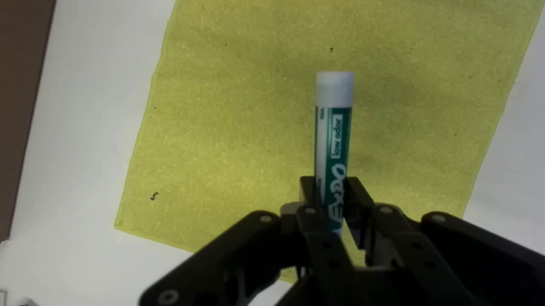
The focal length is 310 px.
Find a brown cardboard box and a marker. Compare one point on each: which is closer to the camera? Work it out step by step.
Brown cardboard box: at (25, 14), depth ≈ 28.4 cm
Marker: at (334, 81), depth ≈ 14.9 cm
Compare the depths: 14.9 < 28.4
Answer: marker
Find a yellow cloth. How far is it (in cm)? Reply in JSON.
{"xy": [430, 51], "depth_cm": 27.8}
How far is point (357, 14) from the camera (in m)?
0.281
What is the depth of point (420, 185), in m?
0.288
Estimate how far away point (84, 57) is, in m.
0.309
